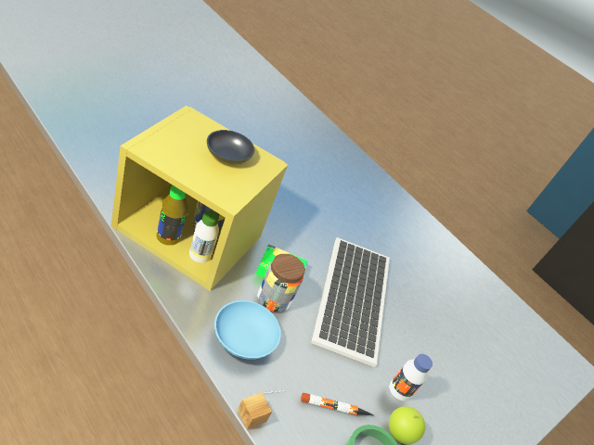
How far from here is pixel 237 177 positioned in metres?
1.030

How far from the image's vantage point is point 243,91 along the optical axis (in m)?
1.643

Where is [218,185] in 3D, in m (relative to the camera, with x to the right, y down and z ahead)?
(-0.139, -0.065, 0.998)

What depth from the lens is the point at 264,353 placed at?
3.308 ft

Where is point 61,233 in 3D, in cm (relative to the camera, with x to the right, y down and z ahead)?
(-84.9, 3.9, 200.9)

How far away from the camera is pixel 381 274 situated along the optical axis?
1247 mm

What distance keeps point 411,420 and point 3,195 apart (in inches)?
68.25

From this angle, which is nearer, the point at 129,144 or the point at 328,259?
the point at 129,144

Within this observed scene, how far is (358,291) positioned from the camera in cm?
119.3

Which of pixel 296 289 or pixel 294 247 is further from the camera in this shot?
pixel 294 247

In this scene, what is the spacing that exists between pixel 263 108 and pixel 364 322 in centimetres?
74.1

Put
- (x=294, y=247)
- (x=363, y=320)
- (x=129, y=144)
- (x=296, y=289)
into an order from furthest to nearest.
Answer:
(x=294, y=247) → (x=363, y=320) → (x=296, y=289) → (x=129, y=144)

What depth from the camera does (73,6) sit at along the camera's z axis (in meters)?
1.692

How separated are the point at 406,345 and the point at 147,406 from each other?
888mm

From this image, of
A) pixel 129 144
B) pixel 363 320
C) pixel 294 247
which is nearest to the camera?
pixel 129 144

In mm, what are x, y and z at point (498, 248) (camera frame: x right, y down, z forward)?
(964, 127, 2746)

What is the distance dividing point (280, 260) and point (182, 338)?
0.229 meters

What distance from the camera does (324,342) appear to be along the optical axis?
3.515 ft

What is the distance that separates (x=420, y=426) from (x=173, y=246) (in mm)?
568

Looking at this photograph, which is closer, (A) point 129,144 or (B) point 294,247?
(A) point 129,144

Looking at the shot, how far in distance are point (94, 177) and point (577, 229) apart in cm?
209.2

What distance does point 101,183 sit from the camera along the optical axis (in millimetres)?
1206

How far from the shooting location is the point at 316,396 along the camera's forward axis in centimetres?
98.3
